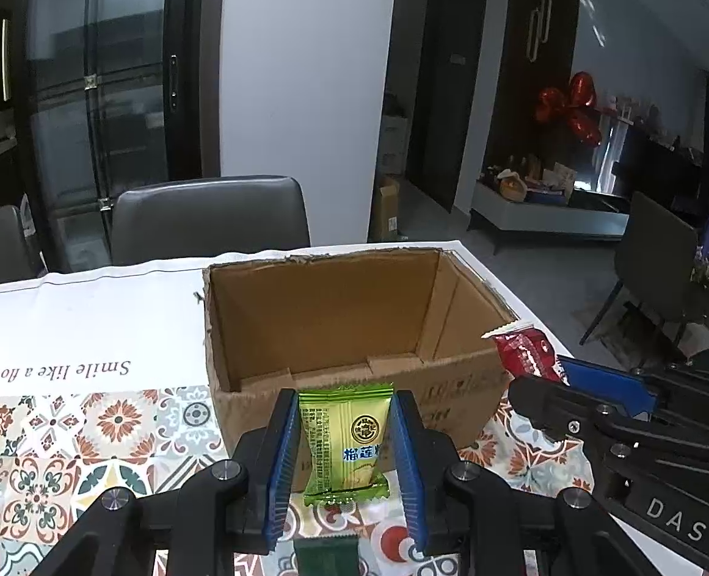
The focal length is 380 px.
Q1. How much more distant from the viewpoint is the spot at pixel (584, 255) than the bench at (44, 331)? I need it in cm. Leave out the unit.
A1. 219

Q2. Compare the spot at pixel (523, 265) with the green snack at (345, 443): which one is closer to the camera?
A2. green snack at (345, 443)

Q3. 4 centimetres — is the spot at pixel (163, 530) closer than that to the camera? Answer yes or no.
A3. no

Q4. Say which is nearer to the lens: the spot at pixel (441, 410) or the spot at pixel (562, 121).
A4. spot at pixel (441, 410)

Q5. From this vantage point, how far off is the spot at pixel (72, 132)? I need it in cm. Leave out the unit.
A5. 105

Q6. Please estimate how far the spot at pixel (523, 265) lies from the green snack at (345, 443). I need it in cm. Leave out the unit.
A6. 246

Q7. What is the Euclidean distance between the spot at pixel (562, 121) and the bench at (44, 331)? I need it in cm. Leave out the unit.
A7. 297

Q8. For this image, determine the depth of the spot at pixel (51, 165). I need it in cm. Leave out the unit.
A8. 108

